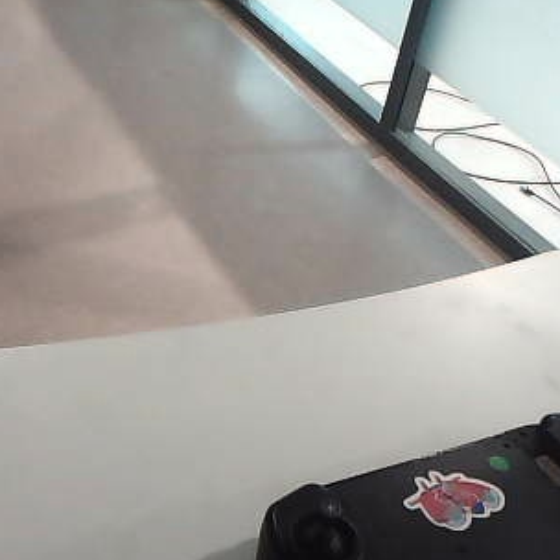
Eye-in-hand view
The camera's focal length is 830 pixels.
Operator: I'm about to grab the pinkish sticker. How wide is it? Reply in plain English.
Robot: The estimated width of the pinkish sticker is 35 mm.
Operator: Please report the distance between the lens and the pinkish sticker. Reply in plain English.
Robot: The distance between the lens and the pinkish sticker is 392 mm.
